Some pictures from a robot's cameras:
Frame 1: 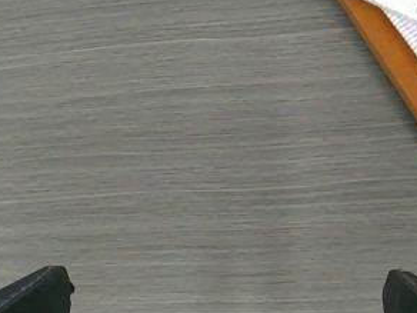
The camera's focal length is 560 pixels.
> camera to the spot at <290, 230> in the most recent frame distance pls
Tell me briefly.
Roughly 321 mm.
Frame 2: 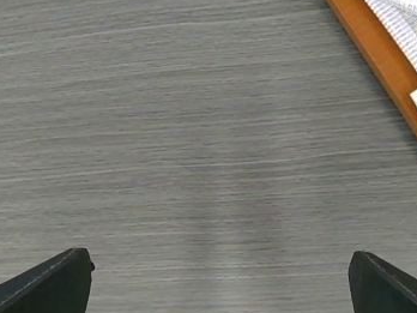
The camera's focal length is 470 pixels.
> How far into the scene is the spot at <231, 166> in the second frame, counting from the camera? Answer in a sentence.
Its depth is about 303 mm.
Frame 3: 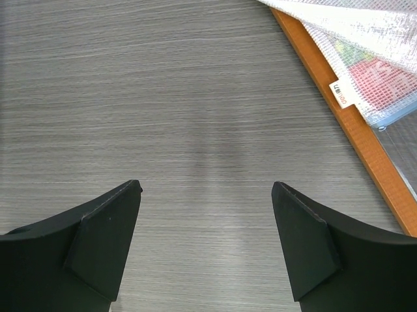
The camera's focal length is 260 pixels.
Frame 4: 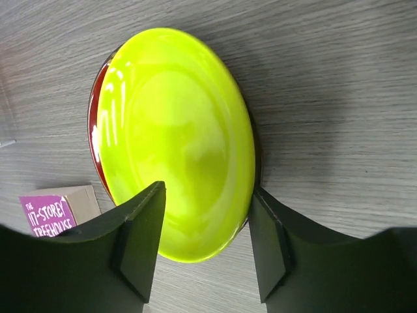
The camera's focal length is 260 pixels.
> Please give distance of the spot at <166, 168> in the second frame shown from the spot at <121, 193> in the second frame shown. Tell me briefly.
About 35 mm apart.
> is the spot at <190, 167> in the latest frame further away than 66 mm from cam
Yes.
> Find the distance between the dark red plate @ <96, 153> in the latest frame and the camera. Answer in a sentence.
It's roughly 207 mm from the lens.
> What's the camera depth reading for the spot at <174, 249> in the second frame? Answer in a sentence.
The spot at <174, 249> in the second frame sits about 300 mm away.
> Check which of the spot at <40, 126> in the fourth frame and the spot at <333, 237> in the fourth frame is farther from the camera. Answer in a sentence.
The spot at <40, 126> in the fourth frame lies farther out.
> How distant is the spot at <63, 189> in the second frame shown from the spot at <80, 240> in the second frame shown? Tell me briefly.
38 mm
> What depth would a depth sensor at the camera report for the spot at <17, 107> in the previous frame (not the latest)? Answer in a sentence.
It's 328 mm away.
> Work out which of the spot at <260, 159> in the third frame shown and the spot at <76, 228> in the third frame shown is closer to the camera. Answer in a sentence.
The spot at <76, 228> in the third frame shown is closer to the camera.
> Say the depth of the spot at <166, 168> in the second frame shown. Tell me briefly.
311 mm, roughly.
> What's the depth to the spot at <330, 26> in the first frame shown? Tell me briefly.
Approximately 346 mm.
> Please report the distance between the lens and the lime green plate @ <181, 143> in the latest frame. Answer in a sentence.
It's roughly 162 mm from the lens.
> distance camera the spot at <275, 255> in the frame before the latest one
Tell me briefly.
Roughly 275 mm from the viewpoint.
